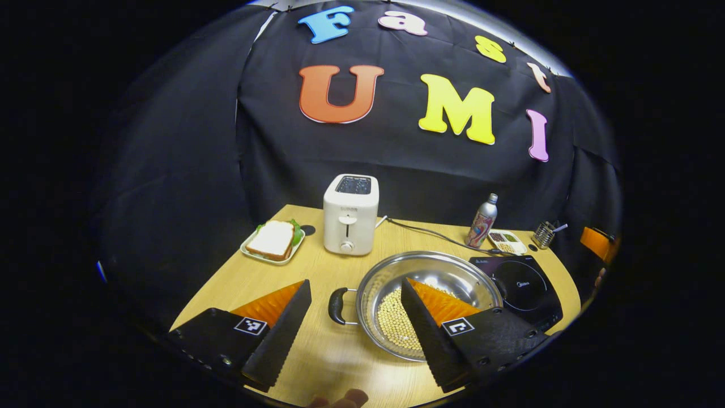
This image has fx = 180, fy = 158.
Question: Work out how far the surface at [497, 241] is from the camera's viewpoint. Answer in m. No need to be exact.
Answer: Looks like 0.47 m.

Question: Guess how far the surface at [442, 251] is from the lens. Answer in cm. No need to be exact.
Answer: Close to 47 cm.

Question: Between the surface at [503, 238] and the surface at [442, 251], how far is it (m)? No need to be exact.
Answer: That's roughly 0.27 m.

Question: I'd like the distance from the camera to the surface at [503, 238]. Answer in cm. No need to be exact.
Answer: It's about 49 cm away.

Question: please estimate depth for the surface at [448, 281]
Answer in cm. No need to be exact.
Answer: Maybe 32 cm.

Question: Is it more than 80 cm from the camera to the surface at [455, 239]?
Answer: No

